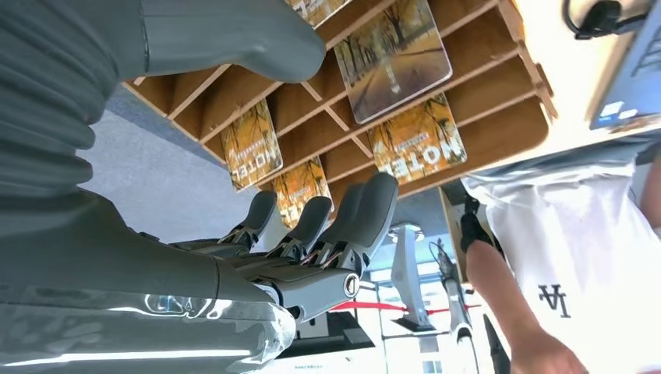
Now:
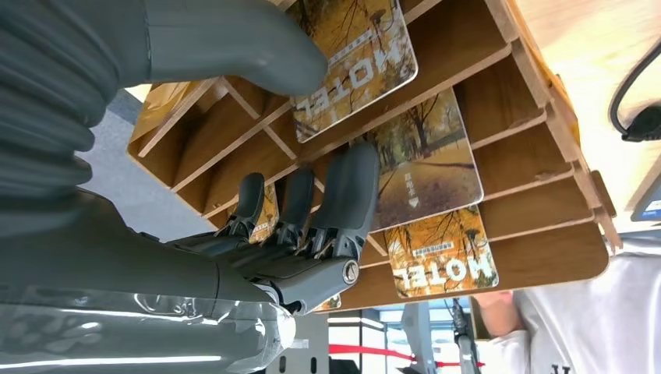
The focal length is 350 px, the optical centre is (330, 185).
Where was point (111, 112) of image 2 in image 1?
hidden
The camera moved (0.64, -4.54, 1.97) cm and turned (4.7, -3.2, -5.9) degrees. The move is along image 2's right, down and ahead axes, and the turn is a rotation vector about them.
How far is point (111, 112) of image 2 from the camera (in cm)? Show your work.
Same point in image 1: hidden, so can't triangulate
Estimated depth ≈ 145.5 cm
